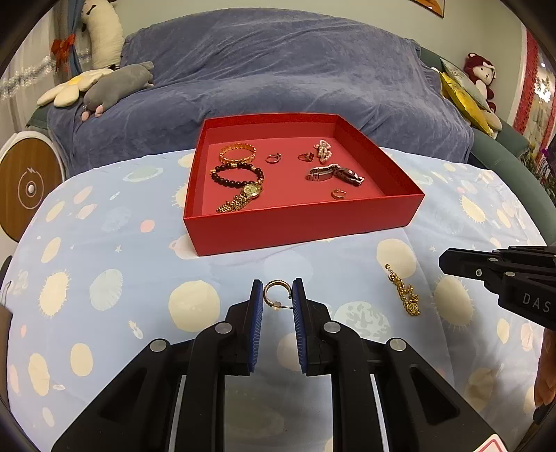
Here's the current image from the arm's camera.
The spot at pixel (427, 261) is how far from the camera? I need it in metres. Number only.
0.198
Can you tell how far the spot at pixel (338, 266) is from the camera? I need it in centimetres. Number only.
19.4
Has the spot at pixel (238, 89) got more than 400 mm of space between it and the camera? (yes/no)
Yes
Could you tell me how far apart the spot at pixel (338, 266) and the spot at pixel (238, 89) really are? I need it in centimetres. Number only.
77.6
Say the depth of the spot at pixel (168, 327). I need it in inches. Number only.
5.7
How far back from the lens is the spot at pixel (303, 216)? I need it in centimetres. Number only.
18.1
